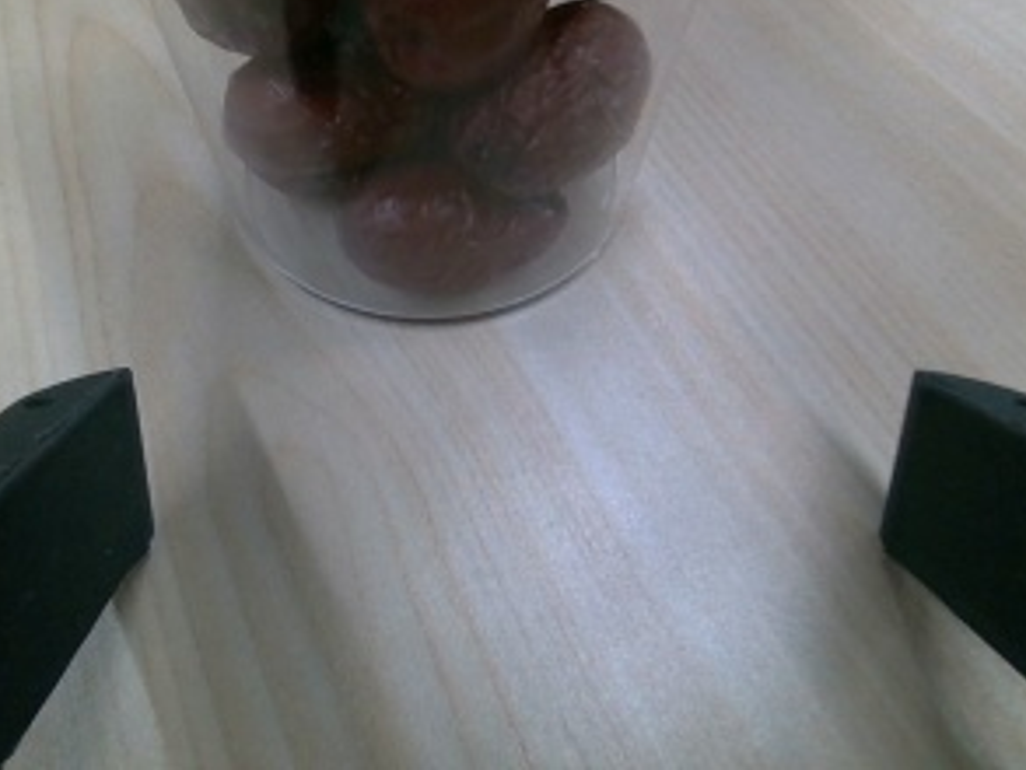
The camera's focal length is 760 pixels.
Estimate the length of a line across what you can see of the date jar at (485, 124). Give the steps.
True size ≈ 5.2 cm
Edges: (204, 124), (649, 124)
Apparent size = 649 - 204 = 445 px
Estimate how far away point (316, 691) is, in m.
0.09
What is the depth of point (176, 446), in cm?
10.1
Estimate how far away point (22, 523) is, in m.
0.06
